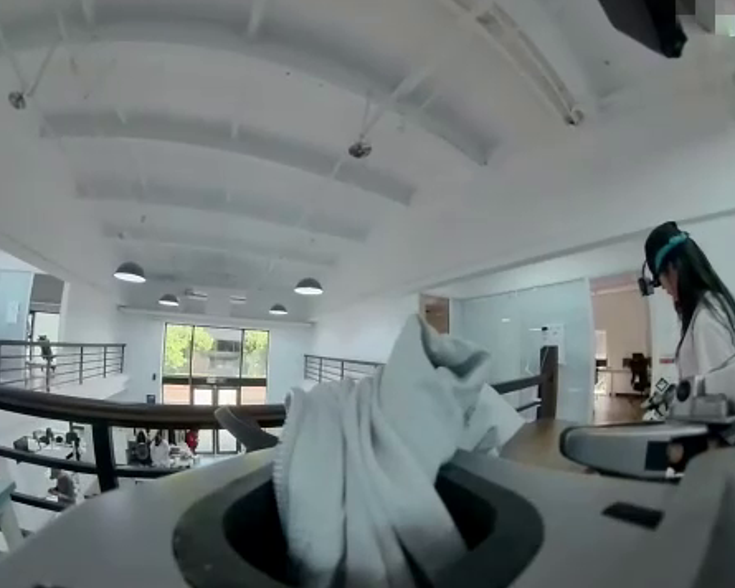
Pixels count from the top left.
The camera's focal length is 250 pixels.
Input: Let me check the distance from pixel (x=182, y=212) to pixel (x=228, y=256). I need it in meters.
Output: About 1.924 m.
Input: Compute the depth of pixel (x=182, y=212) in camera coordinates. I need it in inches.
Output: About 173.9 in.
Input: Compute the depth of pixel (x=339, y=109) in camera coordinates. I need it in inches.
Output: About 115.9 in.
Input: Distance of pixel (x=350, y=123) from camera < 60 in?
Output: No.
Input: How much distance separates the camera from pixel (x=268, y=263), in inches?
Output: About 270.8 in.
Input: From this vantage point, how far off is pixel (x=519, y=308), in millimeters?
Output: About 5139 mm.
